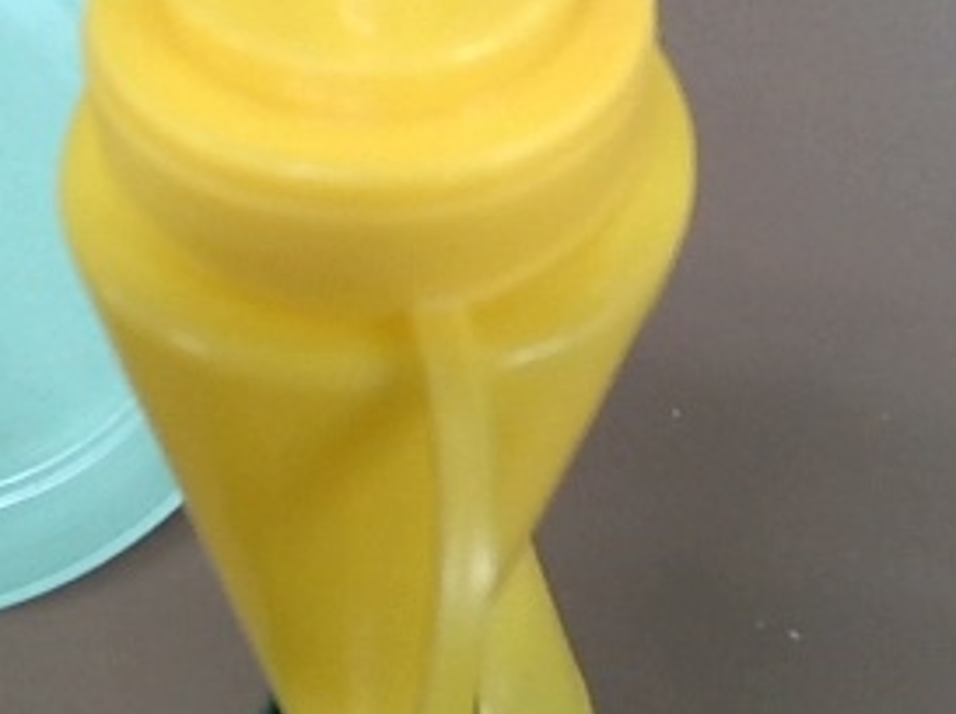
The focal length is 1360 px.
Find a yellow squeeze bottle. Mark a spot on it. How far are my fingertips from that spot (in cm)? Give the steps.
Where the fingertips would meet: pixel (392, 687), depth: about 16.4 cm
Yellow squeeze bottle: pixel (376, 180), depth: about 9.3 cm
Ahead = object depth - fingertip depth = 9.3 - 16.4 = -7.1 cm
Right of the fingertips: about 0.4 cm
Down from the fingertips: about -6.1 cm
Straight-line distance = sqrt(ahead^2 + right^2 + down^2) = sqrt((-7.1)^2 + 0.4^2 + (-6.1)^2) = 9.4 cm
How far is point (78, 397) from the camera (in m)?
0.324
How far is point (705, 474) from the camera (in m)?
0.360
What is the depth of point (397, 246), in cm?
9.5
